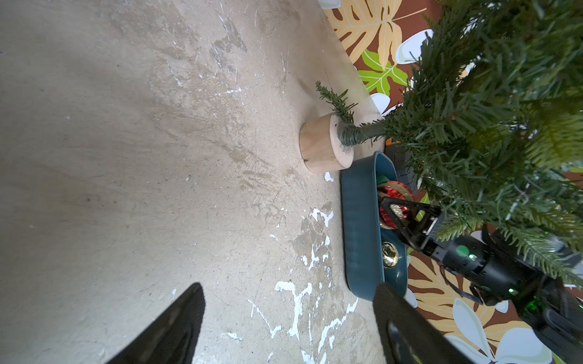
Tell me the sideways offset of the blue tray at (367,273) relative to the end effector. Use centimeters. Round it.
12 cm to the right
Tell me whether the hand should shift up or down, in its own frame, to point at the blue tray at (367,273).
down
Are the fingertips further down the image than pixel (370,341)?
no
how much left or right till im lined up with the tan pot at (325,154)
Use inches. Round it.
2 in to the right
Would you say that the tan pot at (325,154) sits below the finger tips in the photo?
no
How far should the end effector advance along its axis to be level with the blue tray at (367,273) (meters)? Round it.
0.15 m
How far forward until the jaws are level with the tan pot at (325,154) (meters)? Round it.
0.19 m
